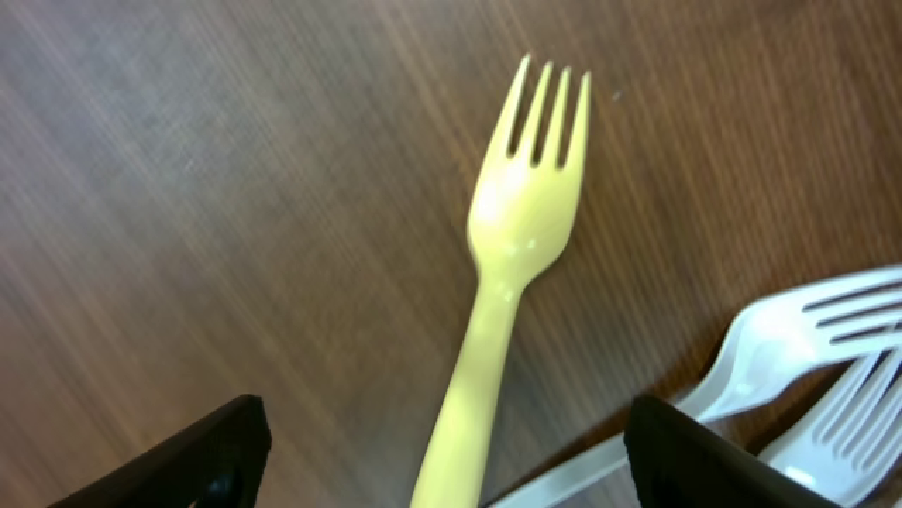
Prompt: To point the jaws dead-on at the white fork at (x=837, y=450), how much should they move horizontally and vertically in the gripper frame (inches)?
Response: To center the white fork at (x=837, y=450) on the tool axis, the gripper moves 4.3 in to the right and 1.3 in down.

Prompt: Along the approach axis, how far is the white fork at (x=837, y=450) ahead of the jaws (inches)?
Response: The white fork at (x=837, y=450) lies ahead of the gripper tips, along the gripper axis, by 0.8 in.

